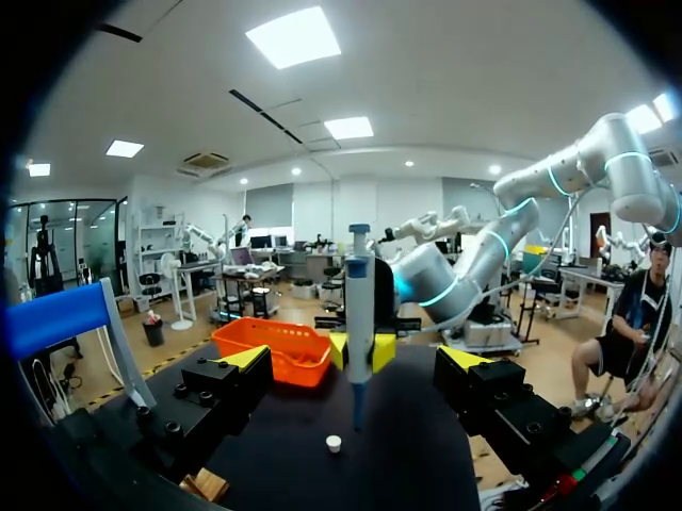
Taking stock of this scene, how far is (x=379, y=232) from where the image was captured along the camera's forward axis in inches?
203.87

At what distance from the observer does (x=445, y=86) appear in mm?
1589

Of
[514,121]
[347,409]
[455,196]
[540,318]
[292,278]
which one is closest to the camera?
[347,409]

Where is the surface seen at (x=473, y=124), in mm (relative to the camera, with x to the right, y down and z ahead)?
(1608, -1887, 2238)

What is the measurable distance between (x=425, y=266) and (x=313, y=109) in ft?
8.646

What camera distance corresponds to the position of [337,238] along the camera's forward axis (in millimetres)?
5350

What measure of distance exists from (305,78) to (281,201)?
4.207m

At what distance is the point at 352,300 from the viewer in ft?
0.620

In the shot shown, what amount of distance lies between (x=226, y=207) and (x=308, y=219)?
91.97 inches

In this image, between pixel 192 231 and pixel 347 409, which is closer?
pixel 347 409

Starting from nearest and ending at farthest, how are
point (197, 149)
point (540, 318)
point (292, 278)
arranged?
point (540, 318), point (197, 149), point (292, 278)

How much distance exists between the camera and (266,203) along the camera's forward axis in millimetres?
5612

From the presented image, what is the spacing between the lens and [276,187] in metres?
5.505

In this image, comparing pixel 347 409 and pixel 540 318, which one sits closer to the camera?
pixel 347 409

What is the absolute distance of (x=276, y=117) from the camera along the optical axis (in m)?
2.268

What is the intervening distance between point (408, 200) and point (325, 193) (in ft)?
6.537

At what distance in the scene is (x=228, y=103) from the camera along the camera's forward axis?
171.3 cm

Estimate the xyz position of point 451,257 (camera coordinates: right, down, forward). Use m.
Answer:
(1.927, -0.179, 4.109)

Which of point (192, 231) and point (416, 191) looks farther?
point (416, 191)

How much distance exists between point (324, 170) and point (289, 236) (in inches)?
77.34

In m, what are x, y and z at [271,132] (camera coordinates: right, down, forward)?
(-1.146, -1.900, 2.655)

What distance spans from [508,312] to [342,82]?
2915mm

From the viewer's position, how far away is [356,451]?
0.262 metres
